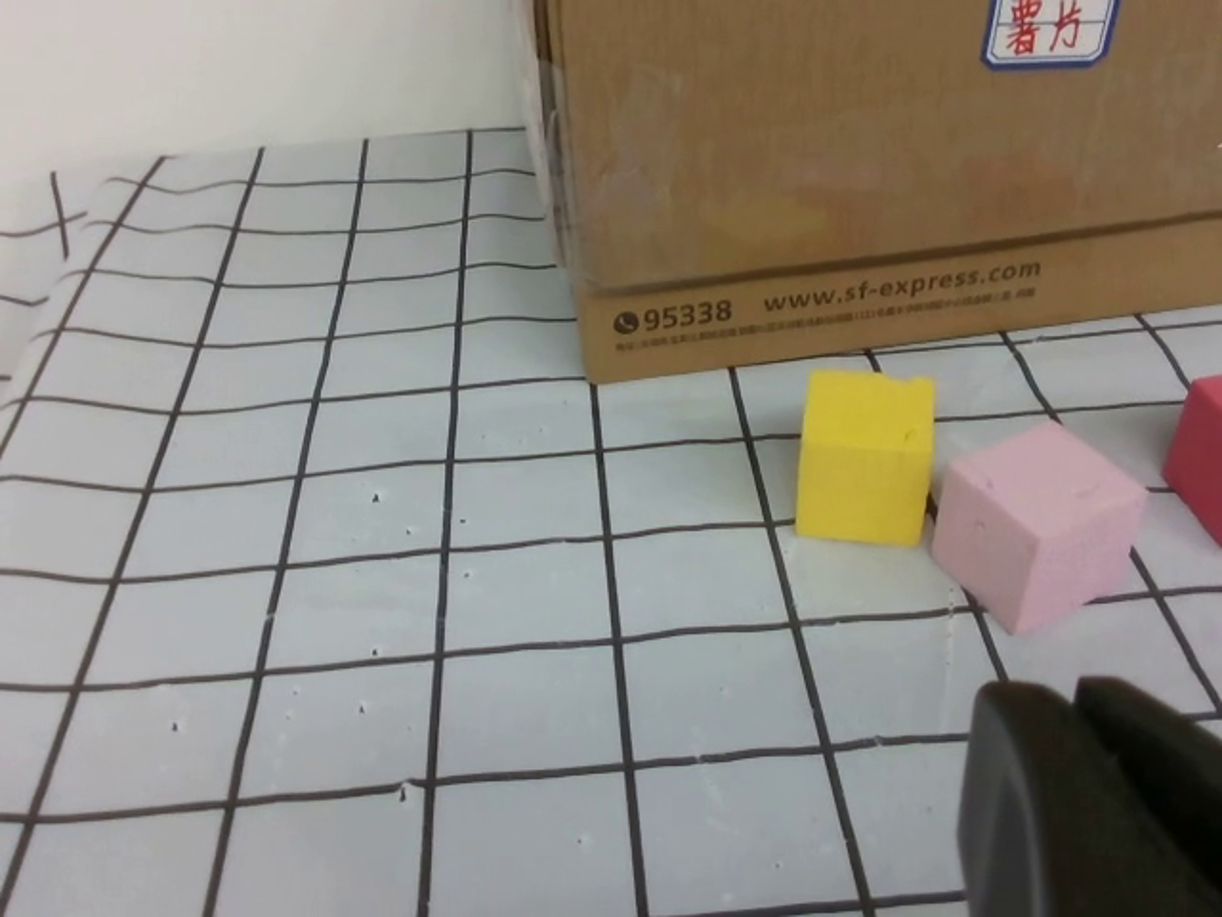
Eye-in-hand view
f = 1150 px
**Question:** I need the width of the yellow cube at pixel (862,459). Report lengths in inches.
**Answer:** 1.4 inches

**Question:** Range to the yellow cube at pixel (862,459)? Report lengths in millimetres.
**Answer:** 319 millimetres

